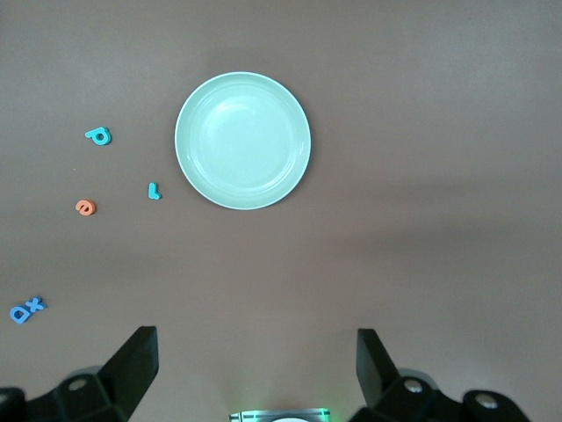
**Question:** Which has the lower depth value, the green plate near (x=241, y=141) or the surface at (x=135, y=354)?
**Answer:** The surface at (x=135, y=354), I think.

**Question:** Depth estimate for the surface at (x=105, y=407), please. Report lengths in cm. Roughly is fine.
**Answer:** Around 9 centimetres.

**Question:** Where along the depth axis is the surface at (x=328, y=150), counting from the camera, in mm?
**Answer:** Roughly 526 millimetres from the viewpoint.

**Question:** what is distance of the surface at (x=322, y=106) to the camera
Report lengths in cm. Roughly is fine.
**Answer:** 51 centimetres.

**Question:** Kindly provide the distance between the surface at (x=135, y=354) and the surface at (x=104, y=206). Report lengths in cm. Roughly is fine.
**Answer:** It's about 49 centimetres.

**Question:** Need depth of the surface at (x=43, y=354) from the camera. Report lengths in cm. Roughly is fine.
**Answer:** 63 centimetres or so.

